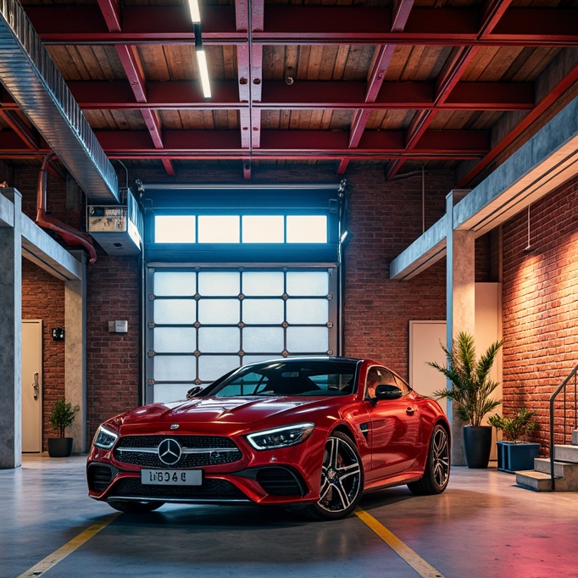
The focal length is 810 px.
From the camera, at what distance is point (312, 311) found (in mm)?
16420

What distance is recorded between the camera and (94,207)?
45.5 ft

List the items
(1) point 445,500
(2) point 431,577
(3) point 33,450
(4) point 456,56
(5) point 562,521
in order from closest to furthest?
(2) point 431,577, (5) point 562,521, (1) point 445,500, (4) point 456,56, (3) point 33,450

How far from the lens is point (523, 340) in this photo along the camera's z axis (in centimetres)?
1388

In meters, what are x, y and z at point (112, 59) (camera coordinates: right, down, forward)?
(-2.37, -3.06, 10.96)

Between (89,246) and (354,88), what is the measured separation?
6451mm

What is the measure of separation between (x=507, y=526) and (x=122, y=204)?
985cm

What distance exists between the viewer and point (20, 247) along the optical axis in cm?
1211

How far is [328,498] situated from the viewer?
234 inches

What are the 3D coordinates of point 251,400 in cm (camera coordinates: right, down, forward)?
(-30, 90, 645)

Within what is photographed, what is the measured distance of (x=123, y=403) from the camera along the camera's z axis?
16227 millimetres

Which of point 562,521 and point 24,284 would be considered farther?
point 24,284

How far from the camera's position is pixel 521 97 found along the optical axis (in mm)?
12019

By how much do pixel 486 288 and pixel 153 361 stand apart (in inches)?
261

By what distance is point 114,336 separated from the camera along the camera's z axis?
53.5 ft

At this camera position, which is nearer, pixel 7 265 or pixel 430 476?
pixel 430 476

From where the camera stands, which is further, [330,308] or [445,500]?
[330,308]

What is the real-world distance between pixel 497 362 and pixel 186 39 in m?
8.10

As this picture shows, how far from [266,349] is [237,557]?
11.7 meters

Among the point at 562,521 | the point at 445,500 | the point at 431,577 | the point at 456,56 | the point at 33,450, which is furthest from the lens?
the point at 33,450

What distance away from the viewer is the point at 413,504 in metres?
7.21

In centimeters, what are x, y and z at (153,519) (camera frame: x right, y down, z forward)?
(-104, 178, 611)

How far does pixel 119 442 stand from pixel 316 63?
23.6ft
